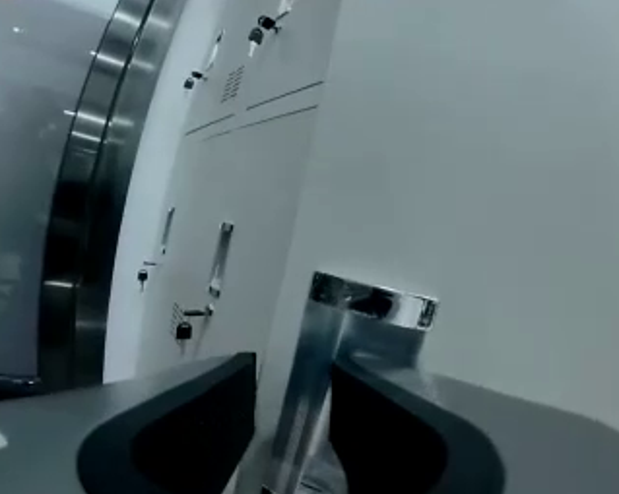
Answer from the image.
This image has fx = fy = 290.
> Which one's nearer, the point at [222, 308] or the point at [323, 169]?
The point at [323, 169].
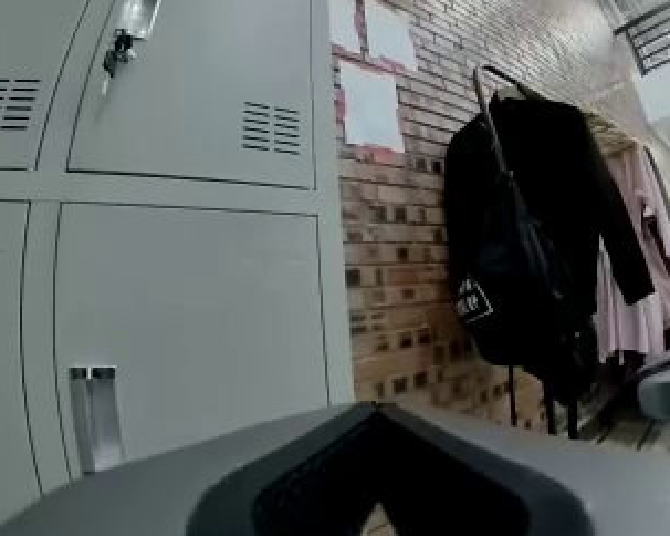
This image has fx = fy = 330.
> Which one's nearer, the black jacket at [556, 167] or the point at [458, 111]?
The black jacket at [556, 167].
